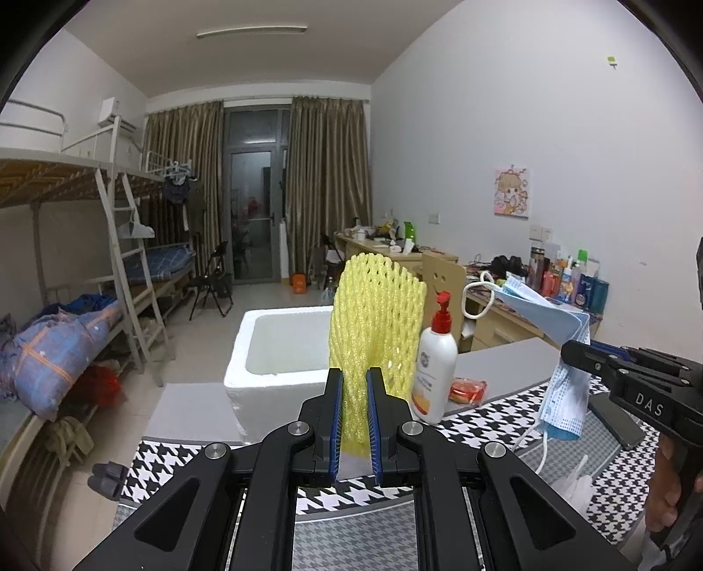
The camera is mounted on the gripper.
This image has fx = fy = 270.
Estimate, in the real 3D scene, the distance from the point at (162,300) to the point at (254,100). In metres, please. A rough figure will do. Return JSON.

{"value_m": 2.9}

Which is nearer to us in this shot, the point at (385,132) or the point at (563,454)? Return JSON.

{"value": "point at (563,454)"}

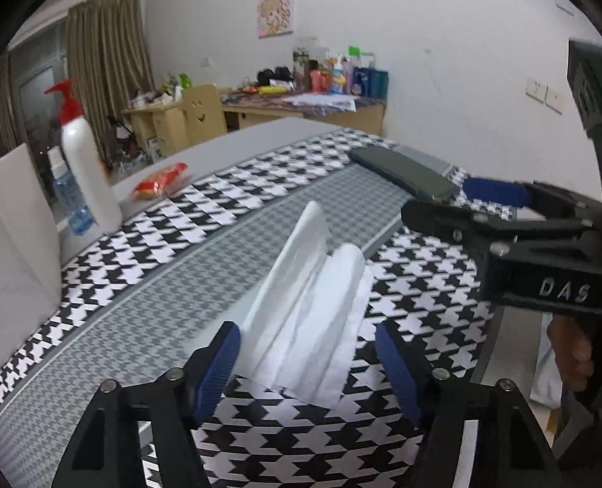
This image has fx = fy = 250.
Estimate, in the real 3D scene, the distance from the point at (157,374) to the point at (166,211). In metres, please. A rough figure will do. Return JSON.

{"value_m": 0.2}

Which is nearer to us in this shot, the point at (477,291) or the point at (166,211)? Return JSON.

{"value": "point at (477,291)"}

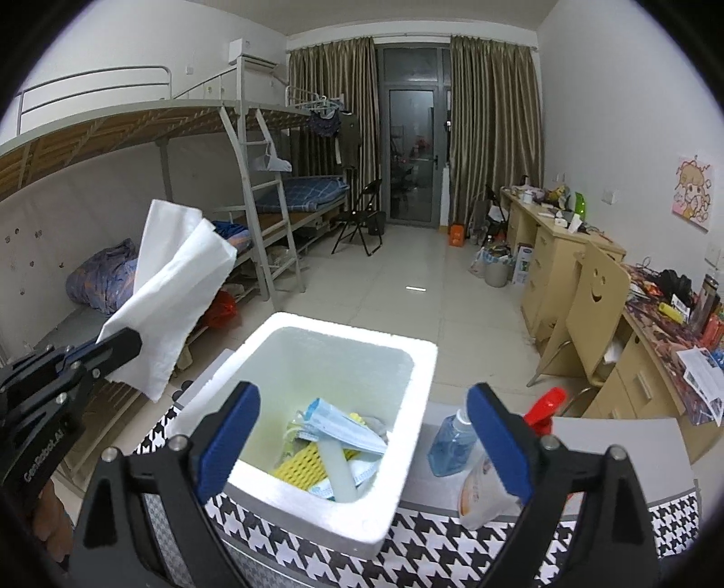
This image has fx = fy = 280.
Estimate, in the real 3D scene, the distance from the point at (295,152) to the point at (531,310). In metres, please. A rough figure will do. Return JSON.

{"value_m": 3.4}

Which is nearer to us in this shot, the point at (291,186) or the point at (531,310)? Return JSON.

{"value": "point at (531,310)"}

